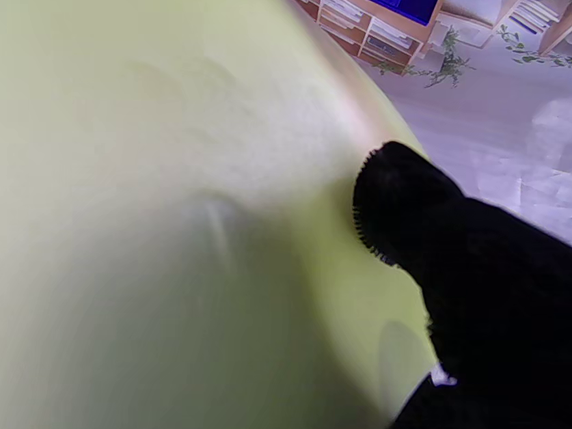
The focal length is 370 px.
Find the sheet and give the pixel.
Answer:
[115, 207]

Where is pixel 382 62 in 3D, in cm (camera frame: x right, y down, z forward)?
(22.6, -35.4, 86.4)

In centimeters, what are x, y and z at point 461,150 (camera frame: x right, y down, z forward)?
(35.8, -13.0, 74.3)

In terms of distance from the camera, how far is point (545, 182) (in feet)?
2.32

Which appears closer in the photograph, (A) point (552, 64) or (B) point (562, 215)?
(B) point (562, 215)

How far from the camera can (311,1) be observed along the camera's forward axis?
84.9cm

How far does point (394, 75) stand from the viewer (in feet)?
2.79

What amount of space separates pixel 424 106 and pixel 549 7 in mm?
447

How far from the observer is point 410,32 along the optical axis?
0.88 meters

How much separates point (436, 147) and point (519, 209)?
7.71 inches

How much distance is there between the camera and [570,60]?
2.861 ft

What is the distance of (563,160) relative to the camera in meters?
0.73

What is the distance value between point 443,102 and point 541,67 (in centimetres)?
28.8

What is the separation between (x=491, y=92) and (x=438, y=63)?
0.461ft

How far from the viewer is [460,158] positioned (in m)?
0.73

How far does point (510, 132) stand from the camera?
0.76 metres

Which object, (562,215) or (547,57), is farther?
(547,57)
